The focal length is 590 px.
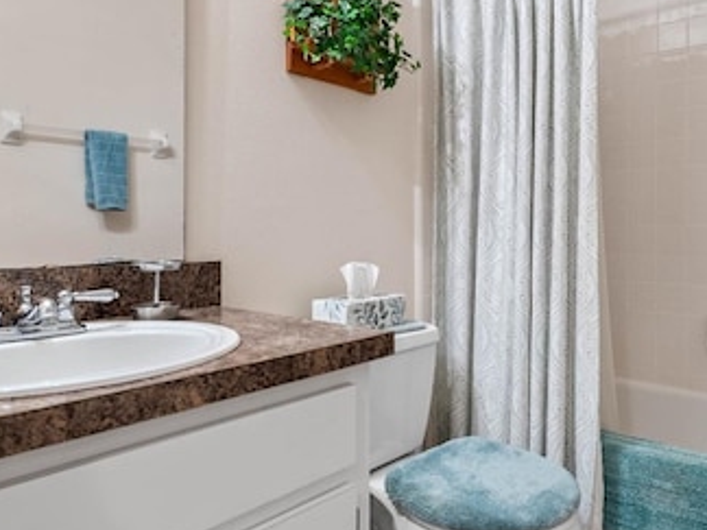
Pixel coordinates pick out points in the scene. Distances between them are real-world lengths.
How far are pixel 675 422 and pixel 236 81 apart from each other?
1.95 metres

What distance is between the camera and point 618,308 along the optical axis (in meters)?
2.27

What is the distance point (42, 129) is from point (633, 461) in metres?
1.60

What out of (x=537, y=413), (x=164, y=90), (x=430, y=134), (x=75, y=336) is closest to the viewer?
(x=75, y=336)

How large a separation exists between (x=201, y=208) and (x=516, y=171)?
0.83 meters

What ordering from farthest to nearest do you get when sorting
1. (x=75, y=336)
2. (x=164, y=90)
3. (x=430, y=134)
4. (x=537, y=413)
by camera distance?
(x=430, y=134)
(x=537, y=413)
(x=164, y=90)
(x=75, y=336)

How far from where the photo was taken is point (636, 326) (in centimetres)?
222

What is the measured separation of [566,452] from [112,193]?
131 cm

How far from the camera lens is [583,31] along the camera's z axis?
147 centimetres

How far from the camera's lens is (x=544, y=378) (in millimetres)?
1610

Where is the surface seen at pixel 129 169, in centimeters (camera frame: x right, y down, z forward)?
(-45, -21, 132)

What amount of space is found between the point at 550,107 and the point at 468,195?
38cm

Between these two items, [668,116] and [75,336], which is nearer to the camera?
[75,336]

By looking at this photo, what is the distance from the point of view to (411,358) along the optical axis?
1519 millimetres

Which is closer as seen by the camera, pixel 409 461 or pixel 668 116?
pixel 409 461

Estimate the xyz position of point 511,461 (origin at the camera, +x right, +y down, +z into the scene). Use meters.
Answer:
(0.38, 0.46, 1.39)

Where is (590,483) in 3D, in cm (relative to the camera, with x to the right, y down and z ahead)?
(65, 59, 154)

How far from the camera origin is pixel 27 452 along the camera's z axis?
718 millimetres

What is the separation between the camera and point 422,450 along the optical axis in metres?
1.67

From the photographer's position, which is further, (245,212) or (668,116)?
(668,116)

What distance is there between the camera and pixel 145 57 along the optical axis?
1322mm

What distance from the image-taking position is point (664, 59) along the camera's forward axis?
206cm

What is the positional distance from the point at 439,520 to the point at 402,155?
3.51 ft
